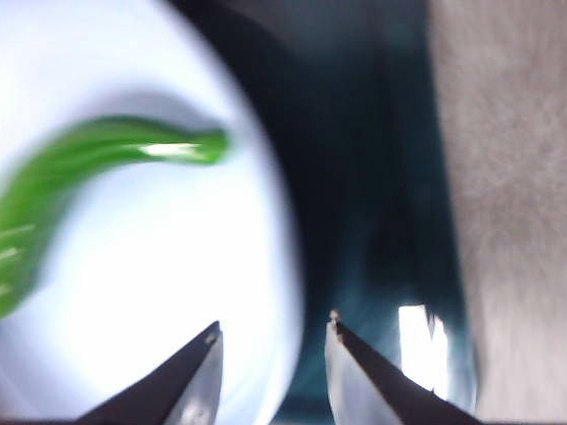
Q: Relative to the gripper, where exactly is the blurred pepper at (54,208): left/right, above/below, ahead/behind (centimetres)?
A: 8.8 to the left, 1.9 up, 7.1 forward
